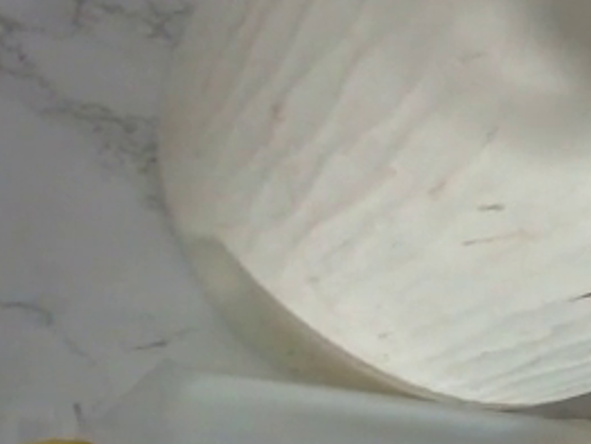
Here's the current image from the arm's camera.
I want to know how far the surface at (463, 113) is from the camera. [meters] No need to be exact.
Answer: 0.19 m.
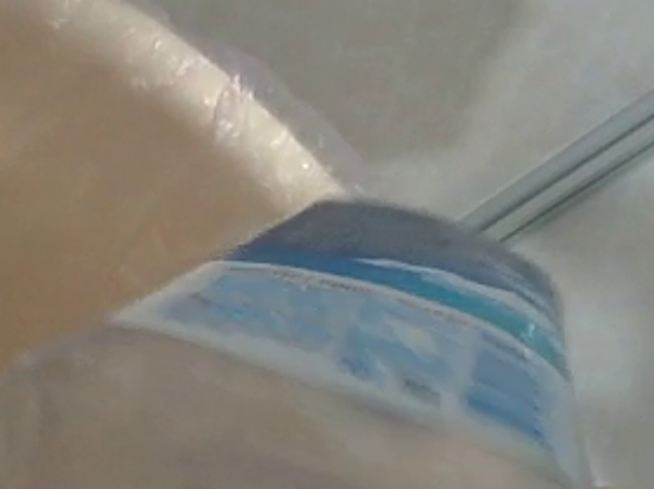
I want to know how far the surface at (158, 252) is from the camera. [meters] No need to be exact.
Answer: 0.30 m.
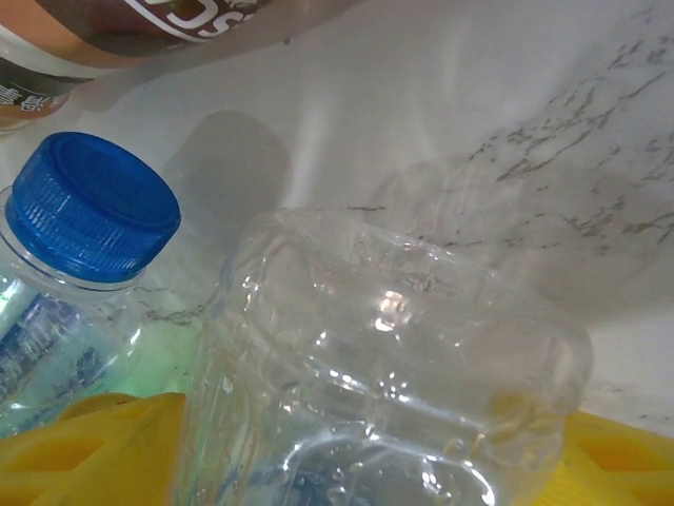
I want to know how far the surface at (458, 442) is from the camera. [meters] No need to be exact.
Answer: 0.09 m.
